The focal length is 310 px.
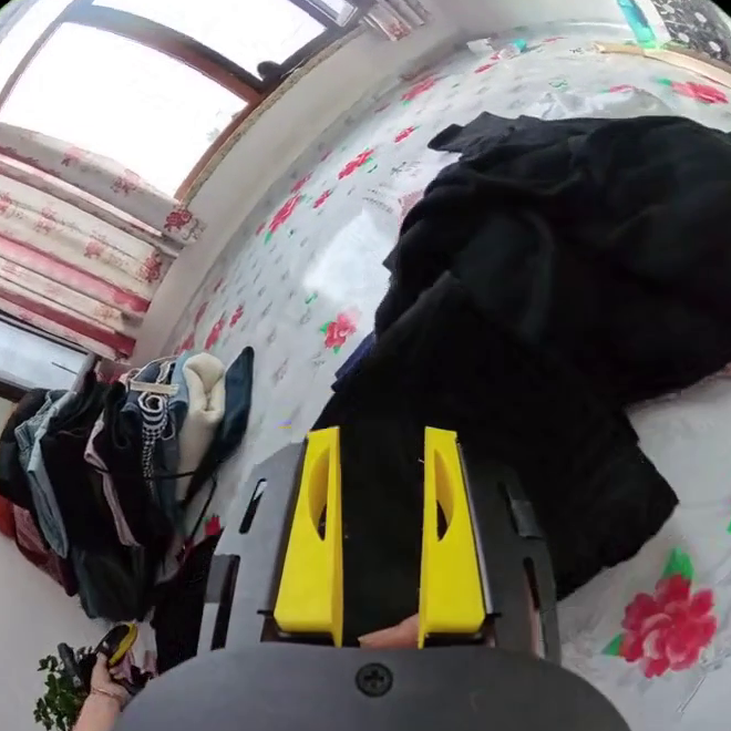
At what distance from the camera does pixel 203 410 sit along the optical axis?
0.60 metres

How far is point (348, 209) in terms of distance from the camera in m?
0.78

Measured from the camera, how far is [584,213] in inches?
9.18

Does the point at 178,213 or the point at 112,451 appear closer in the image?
the point at 112,451

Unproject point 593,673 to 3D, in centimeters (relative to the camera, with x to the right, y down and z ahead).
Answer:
(18.3, 22.1, 11.4)

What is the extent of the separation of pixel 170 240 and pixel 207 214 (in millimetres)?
233

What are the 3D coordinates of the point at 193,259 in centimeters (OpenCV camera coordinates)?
(-91.8, -61.3, 151.8)

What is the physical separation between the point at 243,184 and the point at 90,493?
1536mm

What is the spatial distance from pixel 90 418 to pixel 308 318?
0.51 meters

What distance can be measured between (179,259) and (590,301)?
180.3 centimetres

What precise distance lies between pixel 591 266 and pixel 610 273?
19mm

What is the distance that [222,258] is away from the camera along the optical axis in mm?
1576

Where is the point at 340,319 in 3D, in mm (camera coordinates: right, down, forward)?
(-44, -82, 548)

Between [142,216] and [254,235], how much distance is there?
0.61m

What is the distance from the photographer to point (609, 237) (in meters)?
0.22

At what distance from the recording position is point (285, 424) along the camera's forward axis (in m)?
0.53

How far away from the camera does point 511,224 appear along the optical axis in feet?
0.84

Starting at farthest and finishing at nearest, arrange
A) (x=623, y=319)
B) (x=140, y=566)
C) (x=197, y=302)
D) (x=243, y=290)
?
(x=197, y=302)
(x=243, y=290)
(x=140, y=566)
(x=623, y=319)

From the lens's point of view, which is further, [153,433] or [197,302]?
[197,302]

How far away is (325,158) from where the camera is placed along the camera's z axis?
1267 mm

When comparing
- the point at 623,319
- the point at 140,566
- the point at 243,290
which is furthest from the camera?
the point at 243,290

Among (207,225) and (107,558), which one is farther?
(207,225)

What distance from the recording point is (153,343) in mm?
1653
